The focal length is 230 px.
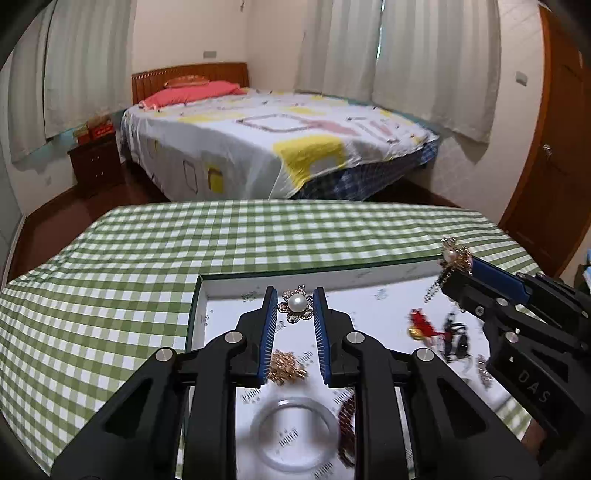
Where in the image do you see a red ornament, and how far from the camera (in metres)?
[420, 324], 0.203 metres

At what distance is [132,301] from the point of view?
0.688 feet

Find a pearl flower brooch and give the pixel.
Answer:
(298,303)

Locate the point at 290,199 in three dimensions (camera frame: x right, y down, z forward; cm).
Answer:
(-1.0, -7.6, 44.1)

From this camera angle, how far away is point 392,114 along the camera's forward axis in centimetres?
130.6

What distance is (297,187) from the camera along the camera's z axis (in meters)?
0.436

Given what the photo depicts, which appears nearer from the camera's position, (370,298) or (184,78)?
(370,298)

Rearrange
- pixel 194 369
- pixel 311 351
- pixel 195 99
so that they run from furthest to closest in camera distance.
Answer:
pixel 195 99, pixel 311 351, pixel 194 369

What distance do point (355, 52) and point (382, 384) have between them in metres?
1.924

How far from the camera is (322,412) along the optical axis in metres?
0.141

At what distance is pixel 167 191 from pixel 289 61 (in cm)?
183.0

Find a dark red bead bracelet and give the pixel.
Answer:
[347,409]

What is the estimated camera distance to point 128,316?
193 millimetres

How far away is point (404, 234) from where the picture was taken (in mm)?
372

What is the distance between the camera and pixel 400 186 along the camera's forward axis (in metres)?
1.643

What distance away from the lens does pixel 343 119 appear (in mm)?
836

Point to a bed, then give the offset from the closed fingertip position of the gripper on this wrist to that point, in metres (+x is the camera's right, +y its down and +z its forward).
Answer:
(277, 139), offset (-0.039, -0.249, 0.333)

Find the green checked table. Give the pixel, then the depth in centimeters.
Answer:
(128,266), 25.6 centimeters

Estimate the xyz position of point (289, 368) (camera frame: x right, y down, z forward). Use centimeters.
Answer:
(-0.6, 11.4, 17.6)

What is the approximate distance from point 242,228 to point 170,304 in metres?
0.175

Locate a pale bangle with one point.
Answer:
(296, 433)

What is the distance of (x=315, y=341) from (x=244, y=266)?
0.127 meters

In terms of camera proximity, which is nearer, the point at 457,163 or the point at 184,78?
the point at 457,163
